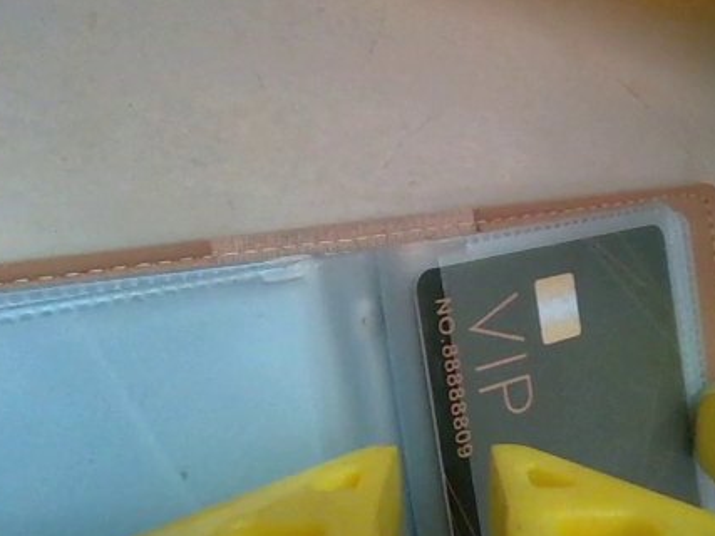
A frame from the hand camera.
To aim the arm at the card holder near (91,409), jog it 1.9 in to the left and 0.5 in up.
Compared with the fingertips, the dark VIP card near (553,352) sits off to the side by 0.8 in to the right.
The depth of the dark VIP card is 4.6 in.
